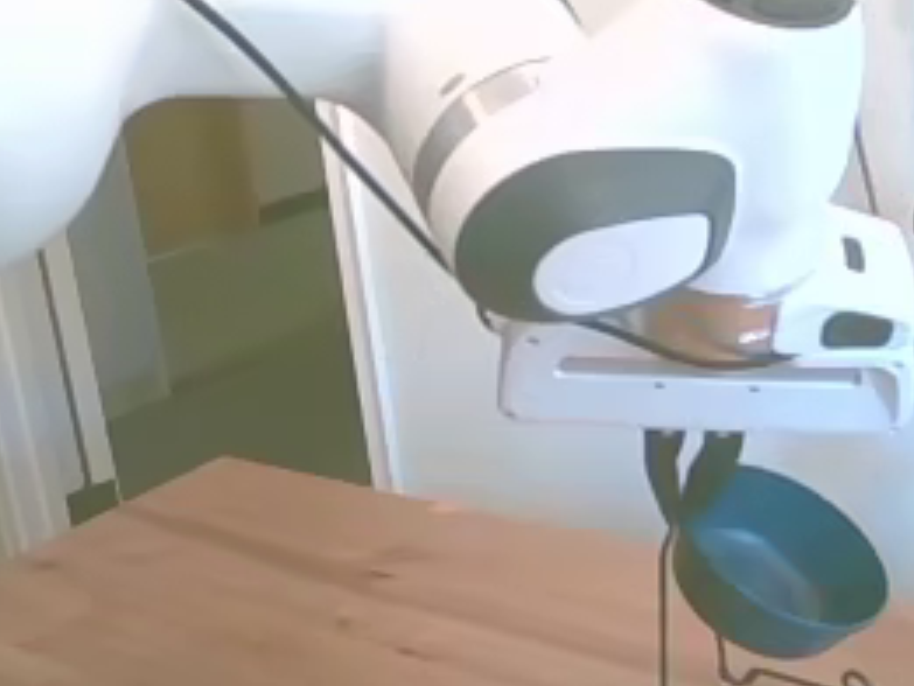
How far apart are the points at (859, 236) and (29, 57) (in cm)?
37.7
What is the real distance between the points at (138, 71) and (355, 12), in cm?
10.2
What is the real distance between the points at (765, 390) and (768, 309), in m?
0.082
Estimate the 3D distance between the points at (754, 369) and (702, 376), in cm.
2.4
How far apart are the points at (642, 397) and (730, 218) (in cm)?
15.2
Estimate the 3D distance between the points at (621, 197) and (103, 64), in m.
0.184
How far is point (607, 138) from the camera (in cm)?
48.9
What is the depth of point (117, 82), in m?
0.446
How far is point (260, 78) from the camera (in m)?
0.551
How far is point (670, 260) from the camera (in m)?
0.511
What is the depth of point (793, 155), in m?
0.511
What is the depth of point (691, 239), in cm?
50.9
